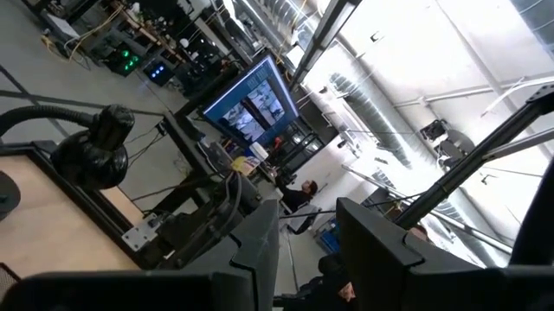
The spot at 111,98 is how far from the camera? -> Roughly 3.61 meters
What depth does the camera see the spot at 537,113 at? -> Roughly 0.69 meters
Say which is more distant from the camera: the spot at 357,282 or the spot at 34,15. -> The spot at 34,15
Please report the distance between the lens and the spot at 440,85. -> Roughly 3.45 meters
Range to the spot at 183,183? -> Roughly 1.24 meters
